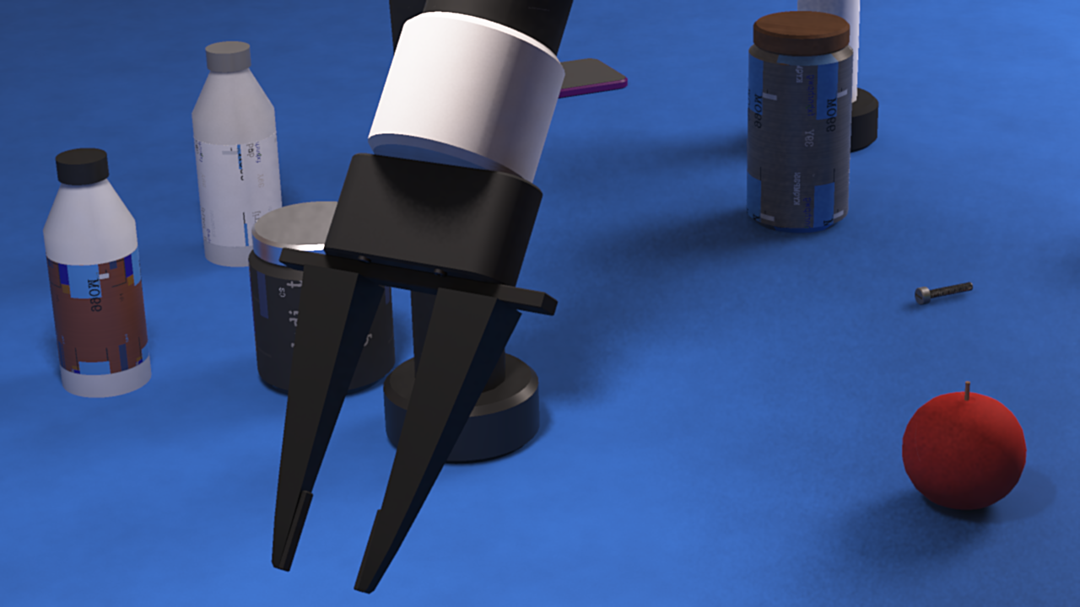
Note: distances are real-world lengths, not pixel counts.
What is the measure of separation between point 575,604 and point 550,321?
0.350 metres

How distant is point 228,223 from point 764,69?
0.384m

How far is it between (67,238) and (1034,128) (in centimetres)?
82.1

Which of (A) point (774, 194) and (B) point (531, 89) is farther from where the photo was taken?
(A) point (774, 194)

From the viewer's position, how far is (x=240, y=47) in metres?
1.439

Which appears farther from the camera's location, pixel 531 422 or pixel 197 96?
pixel 197 96

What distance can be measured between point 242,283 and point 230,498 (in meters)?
0.310

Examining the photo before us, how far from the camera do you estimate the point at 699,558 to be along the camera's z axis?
3.570 feet

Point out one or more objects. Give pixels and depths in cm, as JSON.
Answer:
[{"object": "jar", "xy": [799, 120], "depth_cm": 146.6}]

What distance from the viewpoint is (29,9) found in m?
2.121

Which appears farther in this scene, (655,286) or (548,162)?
(548,162)

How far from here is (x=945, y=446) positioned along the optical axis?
43.23 inches

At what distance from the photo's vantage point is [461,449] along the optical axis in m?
1.184

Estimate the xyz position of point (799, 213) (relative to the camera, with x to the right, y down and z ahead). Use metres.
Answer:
(0.182, -0.063, 1.493)

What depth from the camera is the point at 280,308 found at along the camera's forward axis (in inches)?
49.28

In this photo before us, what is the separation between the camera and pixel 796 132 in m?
1.470

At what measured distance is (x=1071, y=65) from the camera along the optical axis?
6.101 feet

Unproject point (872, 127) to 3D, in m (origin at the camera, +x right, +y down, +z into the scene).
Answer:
(0.261, -0.138, 1.664)
